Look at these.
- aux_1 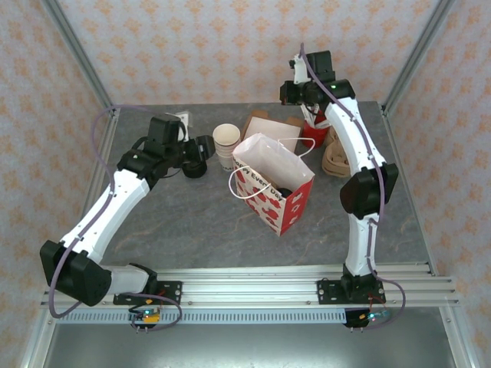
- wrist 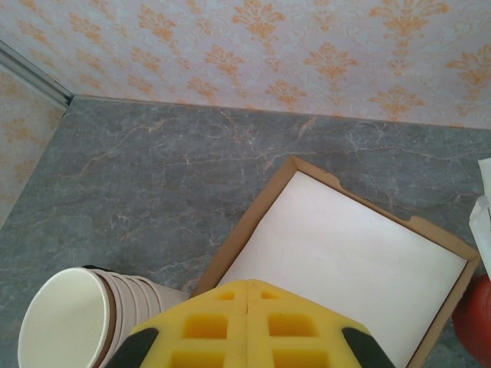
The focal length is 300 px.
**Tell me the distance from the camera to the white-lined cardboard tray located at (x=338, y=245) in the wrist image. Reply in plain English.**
The range from the camera to the white-lined cardboard tray located at (x=338, y=245) in the wrist image is 13.1 inches.

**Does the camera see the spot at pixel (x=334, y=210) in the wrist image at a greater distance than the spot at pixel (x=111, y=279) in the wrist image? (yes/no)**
Yes

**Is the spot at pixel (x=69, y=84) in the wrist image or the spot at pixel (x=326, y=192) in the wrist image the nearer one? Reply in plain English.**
Of the spot at pixel (x=69, y=84) in the wrist image and the spot at pixel (x=326, y=192) in the wrist image, the lower depth value goes to the spot at pixel (x=326, y=192) in the wrist image.

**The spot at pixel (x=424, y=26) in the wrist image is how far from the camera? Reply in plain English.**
The camera sees the spot at pixel (x=424, y=26) in the wrist image at a depth of 10.2 inches.

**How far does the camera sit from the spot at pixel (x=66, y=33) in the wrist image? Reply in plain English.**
The estimated depth of the spot at pixel (x=66, y=33) in the wrist image from the camera is 18.4 inches.

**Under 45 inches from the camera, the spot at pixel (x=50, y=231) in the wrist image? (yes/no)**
Yes

